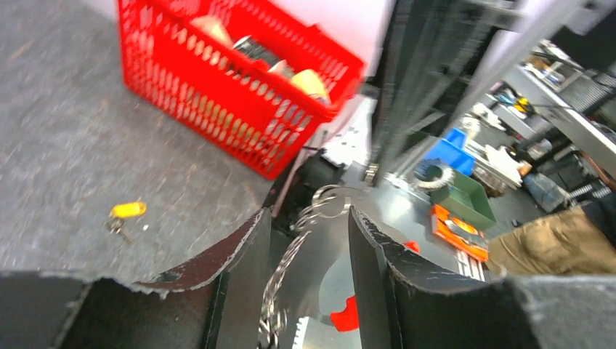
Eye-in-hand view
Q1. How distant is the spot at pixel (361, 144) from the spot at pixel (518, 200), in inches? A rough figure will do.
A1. 139

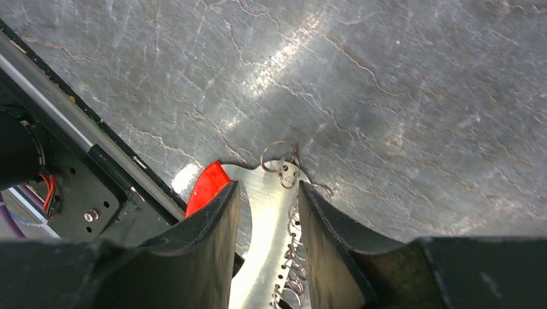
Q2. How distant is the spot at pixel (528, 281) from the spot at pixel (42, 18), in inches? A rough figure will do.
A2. 11

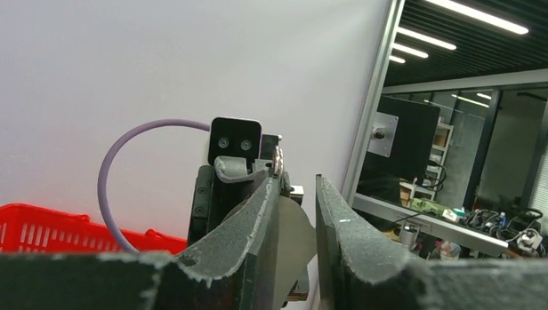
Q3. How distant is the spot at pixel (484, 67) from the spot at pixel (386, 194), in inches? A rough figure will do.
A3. 184

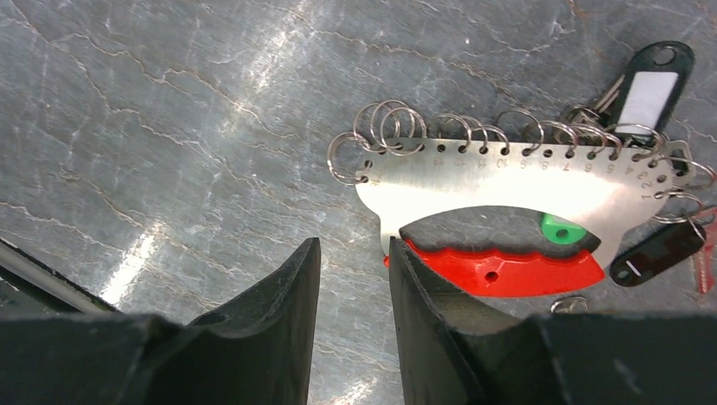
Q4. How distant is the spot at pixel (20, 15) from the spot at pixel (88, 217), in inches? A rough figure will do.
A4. 4

